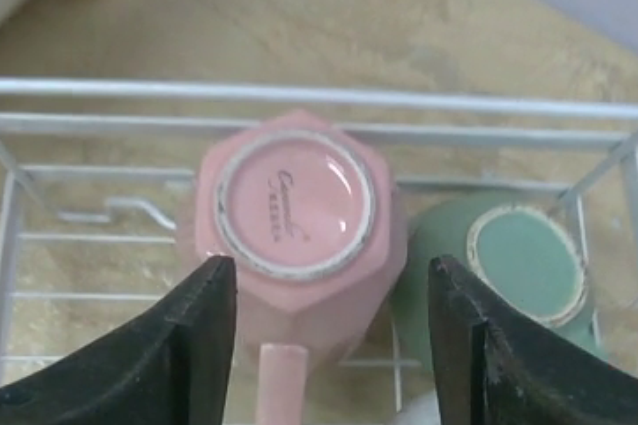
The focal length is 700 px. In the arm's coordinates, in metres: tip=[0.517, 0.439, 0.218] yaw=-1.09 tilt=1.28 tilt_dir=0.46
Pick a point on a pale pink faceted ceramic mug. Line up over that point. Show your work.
Pale pink faceted ceramic mug: at (296, 200)
Where the gripper would land: (317, 329)
Error right in the image ~ -0.007 m
Error up in the image ~ 0.034 m
Image right, in the arm's axes = (cos(yaw), sin(yaw)) = (cos(-1.09), sin(-1.09)) = (0.462, -0.887)
Image up, in the arm's axes = (-sin(yaw), cos(yaw)) = (0.887, 0.462)
Move = error right * image right + error up * image up = -0.007 * (0.462, -0.887) + 0.034 * (0.887, 0.462) = (0.027, 0.022) m
Target = tip + move = (0.517, 0.439) + (0.027, 0.022) = (0.544, 0.461) m
Length of the move = sqrt(0.027**2 + 0.022**2) = 0.035 m
Already lined up (within 0.02 m)? 0.035 >= 0.02, so no
